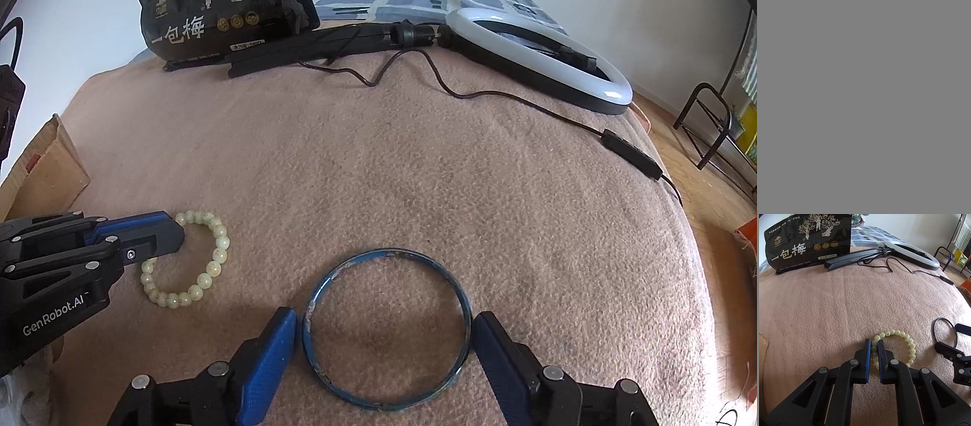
camera-nearest of pixel 857,302 and pixel 884,250 ... Pixel 857,302.
real distance pixel 934,334 to pixel 884,250 ... 0.261 m.
line length pixel 833,344 to pixel 857,356 ... 0.041 m.
camera range to pixel 857,356 ... 0.092 m.
sensor-to-pixel 825,334 distance ... 0.122 m.
camera-nearest of pixel 833,344 and pixel 867,283 ... Pixel 833,344.
pixel 867,283 → pixel 825,334 length ... 0.119 m.
